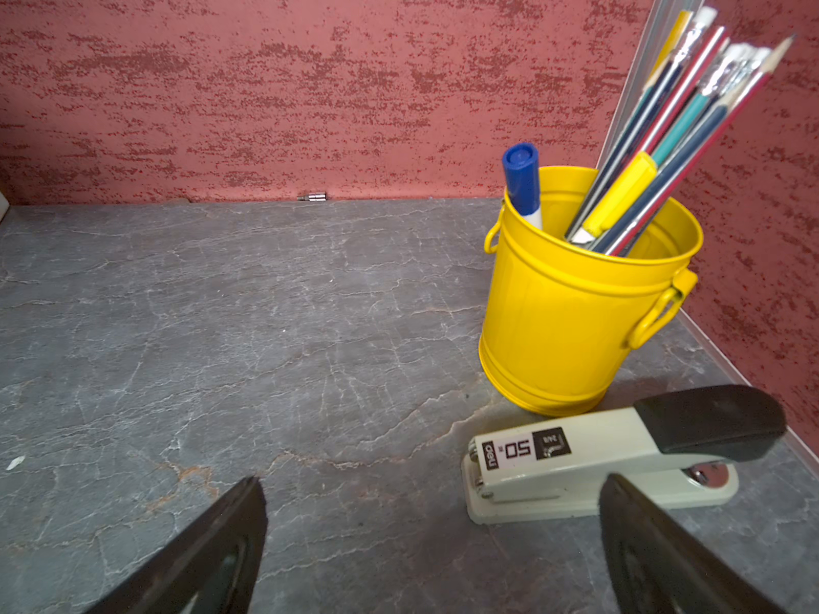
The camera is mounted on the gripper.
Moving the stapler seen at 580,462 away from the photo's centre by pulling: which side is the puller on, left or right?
Right
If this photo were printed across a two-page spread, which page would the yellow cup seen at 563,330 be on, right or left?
Right
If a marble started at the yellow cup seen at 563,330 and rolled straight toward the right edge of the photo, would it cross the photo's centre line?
No
